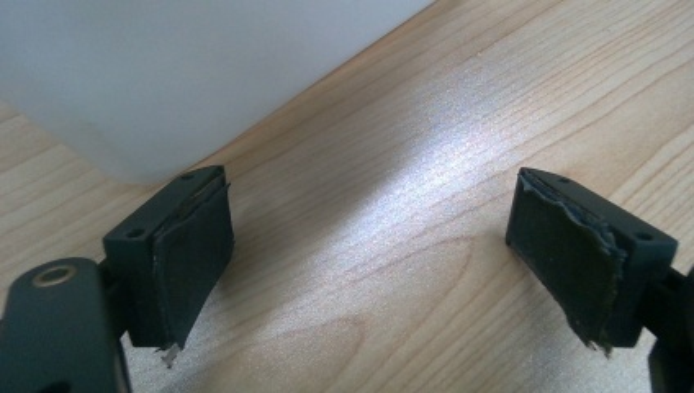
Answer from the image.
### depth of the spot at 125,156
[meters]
It's about 0.089 m away.

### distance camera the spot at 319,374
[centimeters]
It's about 8.8 cm away.

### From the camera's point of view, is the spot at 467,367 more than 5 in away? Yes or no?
no

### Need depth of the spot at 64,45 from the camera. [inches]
The camera is 2.4 in from the spot at 64,45.

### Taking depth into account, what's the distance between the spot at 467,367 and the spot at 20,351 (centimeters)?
They're about 8.8 cm apart.

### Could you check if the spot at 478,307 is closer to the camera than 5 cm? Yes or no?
no

